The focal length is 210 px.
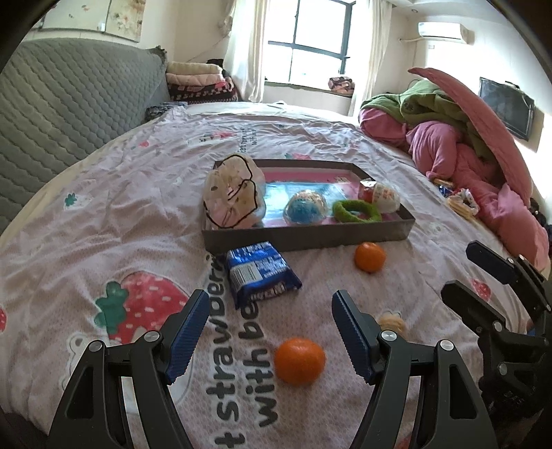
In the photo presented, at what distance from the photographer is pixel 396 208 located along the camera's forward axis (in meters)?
0.295

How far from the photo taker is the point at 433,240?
0.977 ft

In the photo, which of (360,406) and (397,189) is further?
(397,189)

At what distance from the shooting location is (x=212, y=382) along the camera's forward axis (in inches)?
5.08

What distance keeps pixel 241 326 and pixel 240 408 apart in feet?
0.246

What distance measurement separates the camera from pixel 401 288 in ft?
0.694

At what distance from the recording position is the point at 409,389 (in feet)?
0.394

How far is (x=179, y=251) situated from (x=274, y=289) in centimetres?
11.9

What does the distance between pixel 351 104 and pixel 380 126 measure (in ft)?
7.471

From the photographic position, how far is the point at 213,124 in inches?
27.90

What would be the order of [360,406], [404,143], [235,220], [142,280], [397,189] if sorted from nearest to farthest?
[360,406], [142,280], [235,220], [397,189], [404,143]

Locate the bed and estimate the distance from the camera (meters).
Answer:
[103,193], 0.313 meters

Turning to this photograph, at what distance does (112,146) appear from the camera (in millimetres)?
533

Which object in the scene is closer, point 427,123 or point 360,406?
point 360,406

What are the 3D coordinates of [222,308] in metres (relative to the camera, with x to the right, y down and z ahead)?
(-0.046, 0.064, 0.182)

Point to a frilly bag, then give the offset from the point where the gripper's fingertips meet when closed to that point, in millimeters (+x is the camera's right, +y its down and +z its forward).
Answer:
(234,192), offset (-49, -93, 140)

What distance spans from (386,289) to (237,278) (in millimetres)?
164

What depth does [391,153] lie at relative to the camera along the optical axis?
0.726 meters

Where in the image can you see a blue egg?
[305,207]

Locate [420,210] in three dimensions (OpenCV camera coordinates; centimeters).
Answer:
(31.6, -5.7, 37.5)

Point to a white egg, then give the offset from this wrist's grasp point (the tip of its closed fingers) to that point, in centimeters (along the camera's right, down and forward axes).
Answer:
(381, 197), offset (16.8, -9.6, 16.4)

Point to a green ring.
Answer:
(357, 210)
